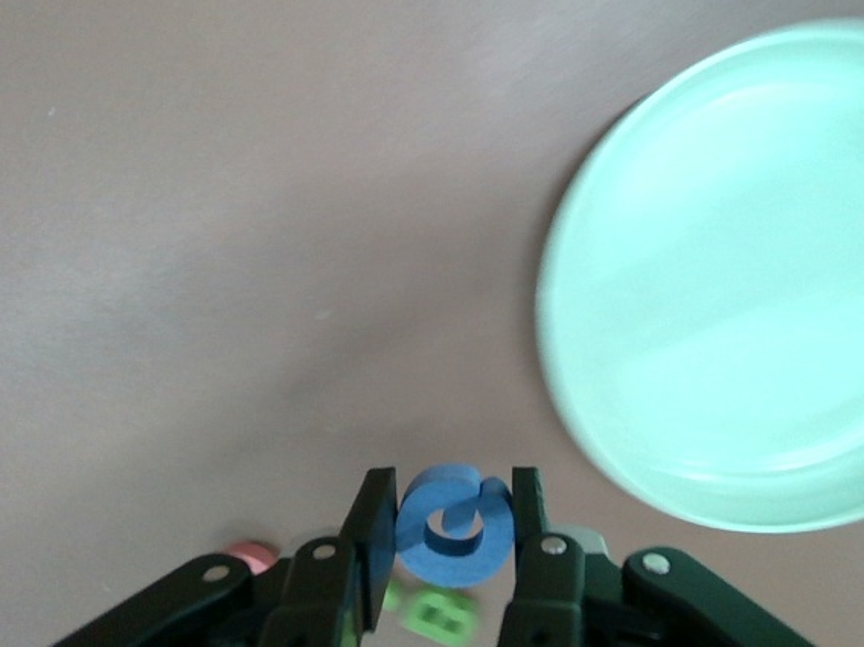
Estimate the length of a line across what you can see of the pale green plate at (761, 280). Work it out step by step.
True size: about 19.6 cm
Edges: (755, 37), (755, 532)
Size in the image = 532 - 37 = 495 px
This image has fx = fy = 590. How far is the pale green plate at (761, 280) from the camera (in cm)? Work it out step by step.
Depth = focal length * true size / size in the image = 590 * 19.6 / 495 = 23.4 cm
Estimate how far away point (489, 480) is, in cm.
15.4
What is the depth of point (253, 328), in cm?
24.8
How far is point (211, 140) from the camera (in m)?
0.23
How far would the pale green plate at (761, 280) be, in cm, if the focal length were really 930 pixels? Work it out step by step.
Depth = focal length * true size / size in the image = 930 * 19.6 / 495 = 36.8 cm
